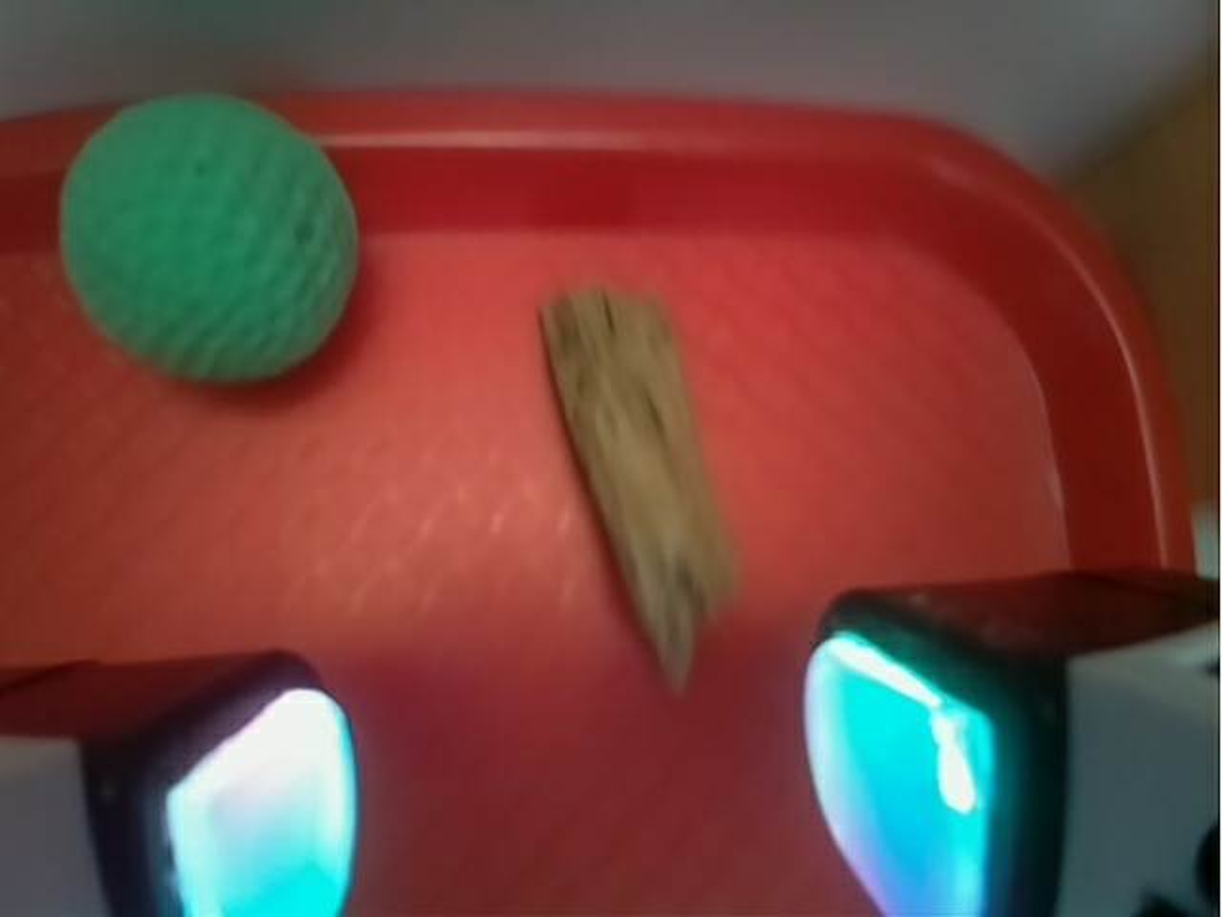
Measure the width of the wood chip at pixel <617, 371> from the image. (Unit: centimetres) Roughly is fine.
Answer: 2 centimetres
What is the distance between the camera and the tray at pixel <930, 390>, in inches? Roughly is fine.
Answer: 5 inches
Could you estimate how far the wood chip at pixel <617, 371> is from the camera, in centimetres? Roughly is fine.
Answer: 12 centimetres
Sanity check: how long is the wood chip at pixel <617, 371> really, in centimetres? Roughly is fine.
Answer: 7 centimetres
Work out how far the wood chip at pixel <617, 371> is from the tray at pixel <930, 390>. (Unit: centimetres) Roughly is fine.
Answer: 7 centimetres
